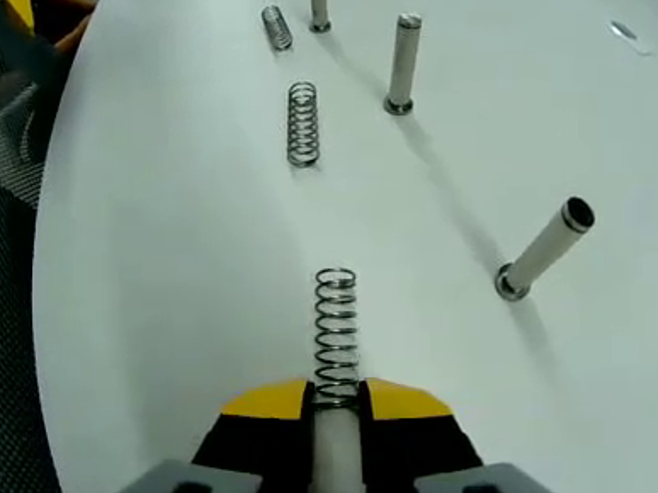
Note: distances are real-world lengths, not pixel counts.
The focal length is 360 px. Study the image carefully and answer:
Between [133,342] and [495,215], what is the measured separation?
172mm

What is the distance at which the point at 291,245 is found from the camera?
0.153m

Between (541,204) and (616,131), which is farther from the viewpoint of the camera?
(616,131)

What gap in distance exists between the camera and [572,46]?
22.9cm

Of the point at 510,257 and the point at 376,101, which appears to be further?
the point at 376,101

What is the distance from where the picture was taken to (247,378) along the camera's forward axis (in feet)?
0.421

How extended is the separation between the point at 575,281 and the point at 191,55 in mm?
284

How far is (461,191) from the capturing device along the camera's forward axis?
0.162m

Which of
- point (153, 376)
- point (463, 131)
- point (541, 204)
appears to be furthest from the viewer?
point (463, 131)

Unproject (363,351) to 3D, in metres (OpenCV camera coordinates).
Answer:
(0.013, 0.040, 0.132)

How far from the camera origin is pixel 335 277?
0.477ft

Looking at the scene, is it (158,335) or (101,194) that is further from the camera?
(101,194)

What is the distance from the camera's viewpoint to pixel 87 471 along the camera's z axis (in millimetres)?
106

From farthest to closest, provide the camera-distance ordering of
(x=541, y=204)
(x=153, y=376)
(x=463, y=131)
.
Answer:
(x=463, y=131)
(x=541, y=204)
(x=153, y=376)

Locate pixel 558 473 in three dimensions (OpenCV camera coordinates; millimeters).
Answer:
(90, 95, 101)

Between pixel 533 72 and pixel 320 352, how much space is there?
23.6cm

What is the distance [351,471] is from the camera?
11.1 cm

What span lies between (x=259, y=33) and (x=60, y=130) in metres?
0.170

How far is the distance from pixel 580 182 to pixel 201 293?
202 millimetres

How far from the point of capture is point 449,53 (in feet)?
0.705

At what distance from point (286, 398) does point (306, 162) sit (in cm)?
11.2

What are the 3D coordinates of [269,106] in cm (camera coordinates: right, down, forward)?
(-3.5, -8.0, 19.3)

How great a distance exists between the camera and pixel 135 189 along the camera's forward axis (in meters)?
0.170
